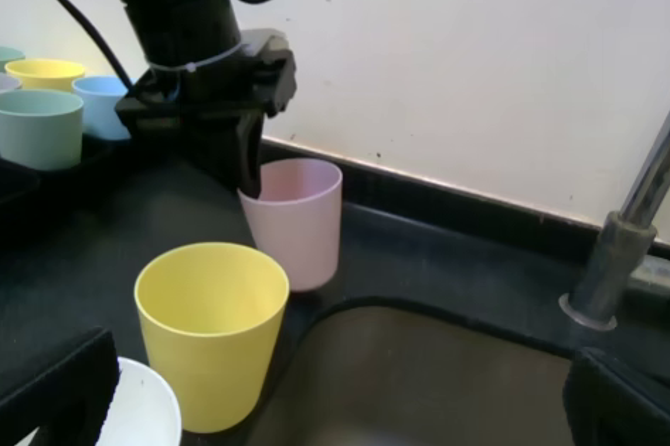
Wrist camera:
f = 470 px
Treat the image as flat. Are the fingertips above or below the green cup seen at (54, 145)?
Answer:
In the image, the fingertips are below the green cup seen at (54, 145).
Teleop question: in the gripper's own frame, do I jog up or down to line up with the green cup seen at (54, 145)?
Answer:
It's down.
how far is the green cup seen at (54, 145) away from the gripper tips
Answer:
Something like 410 mm.
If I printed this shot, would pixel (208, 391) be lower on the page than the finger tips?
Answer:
Yes.
